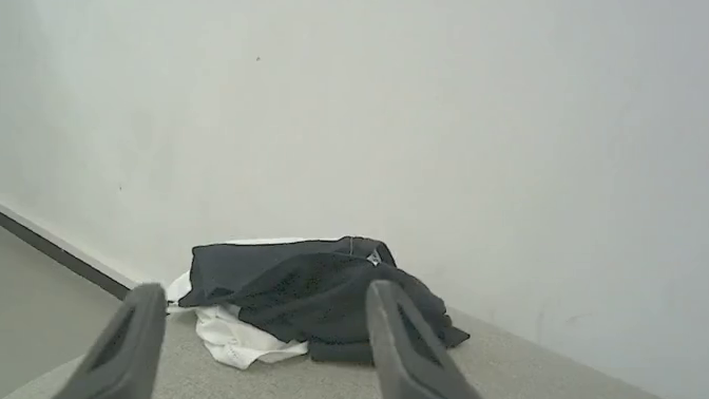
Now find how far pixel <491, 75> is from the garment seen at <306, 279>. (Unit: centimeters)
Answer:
40.3 cm.
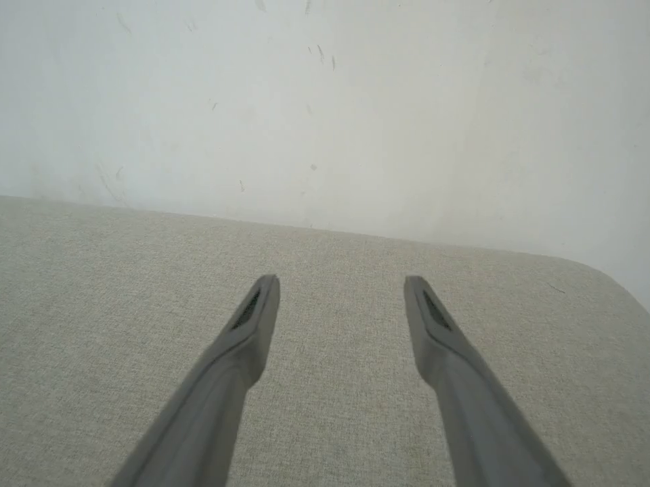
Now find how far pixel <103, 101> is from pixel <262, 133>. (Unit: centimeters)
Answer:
26.1 cm.
